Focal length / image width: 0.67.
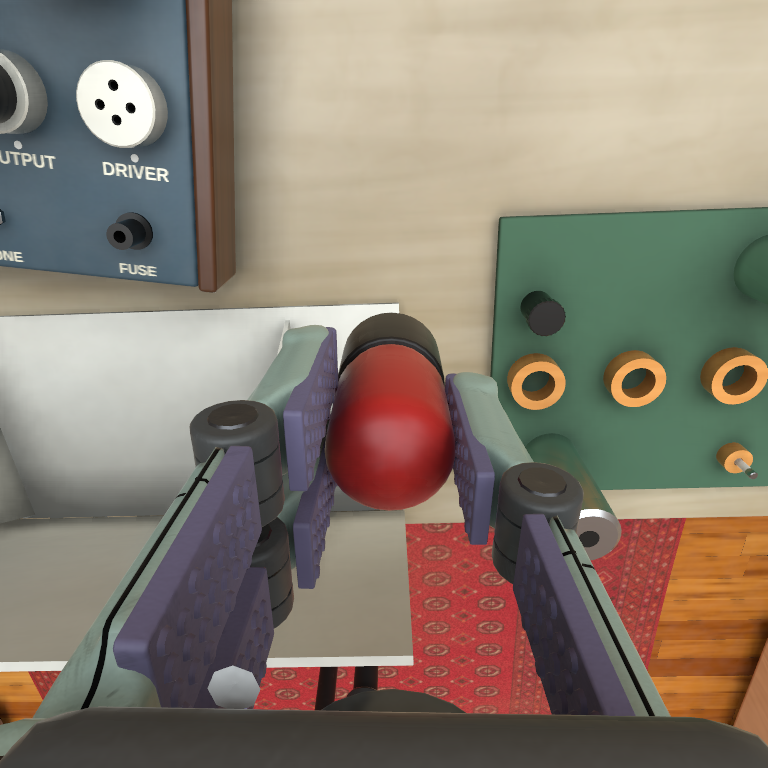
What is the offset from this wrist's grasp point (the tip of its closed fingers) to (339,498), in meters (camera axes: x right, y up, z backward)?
(-0.041, -0.089, -0.336)

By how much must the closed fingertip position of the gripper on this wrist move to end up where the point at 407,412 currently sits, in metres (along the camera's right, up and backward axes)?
(0.003, 0.006, 0.017)

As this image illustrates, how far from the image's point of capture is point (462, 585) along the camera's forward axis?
158.7 cm

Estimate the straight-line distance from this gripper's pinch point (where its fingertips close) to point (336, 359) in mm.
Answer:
25

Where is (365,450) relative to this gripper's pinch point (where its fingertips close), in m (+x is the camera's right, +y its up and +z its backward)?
(-0.006, -0.002, 0.018)

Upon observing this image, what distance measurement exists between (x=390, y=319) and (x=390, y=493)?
0.213ft

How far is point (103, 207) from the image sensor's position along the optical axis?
0.32m

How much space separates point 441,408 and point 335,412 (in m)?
0.03

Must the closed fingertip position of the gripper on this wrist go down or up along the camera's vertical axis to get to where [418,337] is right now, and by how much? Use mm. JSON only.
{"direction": "up", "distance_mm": 26}

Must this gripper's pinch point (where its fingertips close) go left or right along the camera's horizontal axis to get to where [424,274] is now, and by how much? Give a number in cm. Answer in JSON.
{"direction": "right", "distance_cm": 2.8}

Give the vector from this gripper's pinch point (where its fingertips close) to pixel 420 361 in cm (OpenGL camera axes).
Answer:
(0.8, 1.9, -0.8)

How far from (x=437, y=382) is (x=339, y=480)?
36mm

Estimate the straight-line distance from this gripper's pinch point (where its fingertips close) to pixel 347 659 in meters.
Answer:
0.09

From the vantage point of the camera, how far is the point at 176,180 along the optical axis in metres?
0.31

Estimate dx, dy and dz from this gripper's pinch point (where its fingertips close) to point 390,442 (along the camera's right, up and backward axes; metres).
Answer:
(0.000, 0.000, 0.019)

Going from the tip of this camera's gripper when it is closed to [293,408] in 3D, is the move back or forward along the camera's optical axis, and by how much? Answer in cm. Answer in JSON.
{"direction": "back", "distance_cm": 3.5}

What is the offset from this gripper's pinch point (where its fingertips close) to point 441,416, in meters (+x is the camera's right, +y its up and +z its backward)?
(0.011, 0.005, 0.013)

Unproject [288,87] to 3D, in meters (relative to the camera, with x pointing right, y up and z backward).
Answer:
(-0.060, 0.187, -0.334)

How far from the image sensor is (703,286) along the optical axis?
1.239ft

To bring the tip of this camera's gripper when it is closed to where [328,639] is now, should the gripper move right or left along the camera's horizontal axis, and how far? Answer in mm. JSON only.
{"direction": "left", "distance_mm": 22}
